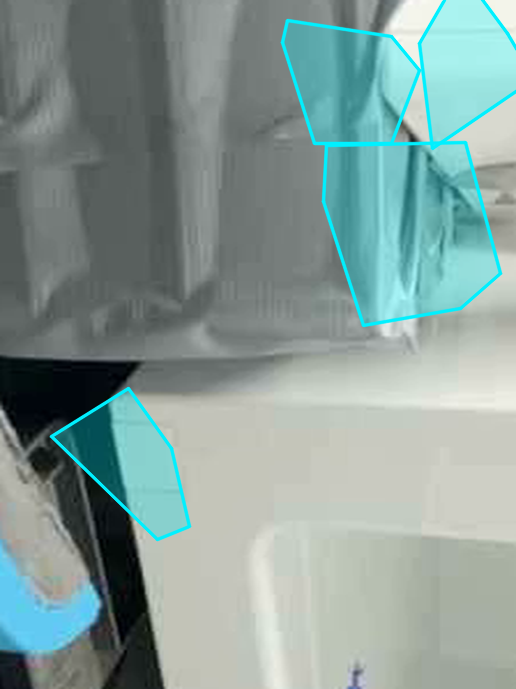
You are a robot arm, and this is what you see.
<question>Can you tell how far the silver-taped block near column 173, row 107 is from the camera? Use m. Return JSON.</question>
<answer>{"result_m": 0.200}</answer>
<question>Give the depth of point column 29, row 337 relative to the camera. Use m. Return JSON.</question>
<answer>{"result_m": 0.219}</answer>
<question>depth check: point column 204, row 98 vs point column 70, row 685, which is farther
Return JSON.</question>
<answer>{"result": "point column 70, row 685"}</answer>
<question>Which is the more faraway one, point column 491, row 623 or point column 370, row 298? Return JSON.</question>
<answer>{"result": "point column 491, row 623"}</answer>
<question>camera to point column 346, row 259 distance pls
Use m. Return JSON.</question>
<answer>{"result_m": 0.195}</answer>
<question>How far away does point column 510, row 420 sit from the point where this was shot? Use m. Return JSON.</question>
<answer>{"result_m": 0.209}</answer>
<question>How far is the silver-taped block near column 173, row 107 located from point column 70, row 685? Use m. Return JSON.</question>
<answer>{"result_m": 0.146}</answer>
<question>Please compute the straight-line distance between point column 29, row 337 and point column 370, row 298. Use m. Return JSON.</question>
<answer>{"result_m": 0.076}</answer>
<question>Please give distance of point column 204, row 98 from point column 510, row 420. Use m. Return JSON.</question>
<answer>{"result_m": 0.088}</answer>
